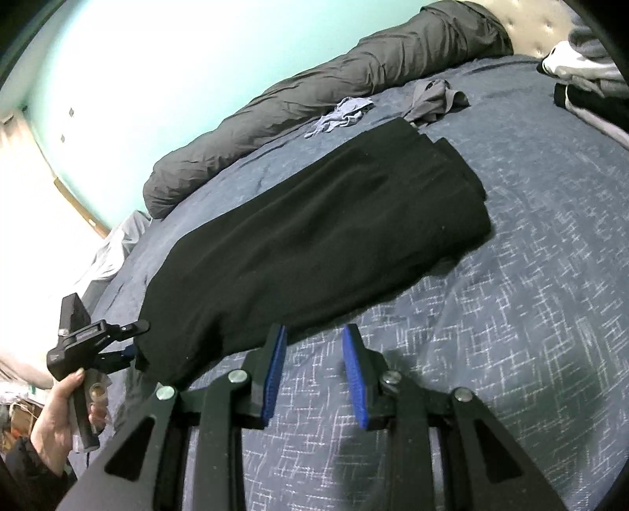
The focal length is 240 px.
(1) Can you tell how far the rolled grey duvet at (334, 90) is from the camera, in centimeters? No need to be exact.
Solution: Estimated at 64 cm.
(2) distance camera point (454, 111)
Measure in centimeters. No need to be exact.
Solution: About 31 cm from the camera.
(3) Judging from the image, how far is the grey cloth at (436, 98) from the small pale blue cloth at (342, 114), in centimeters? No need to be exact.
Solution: 31 cm or so.
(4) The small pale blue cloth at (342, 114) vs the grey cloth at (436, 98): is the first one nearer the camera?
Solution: no
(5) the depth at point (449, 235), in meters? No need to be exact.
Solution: Around 0.15 m.
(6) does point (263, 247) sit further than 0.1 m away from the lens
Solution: yes
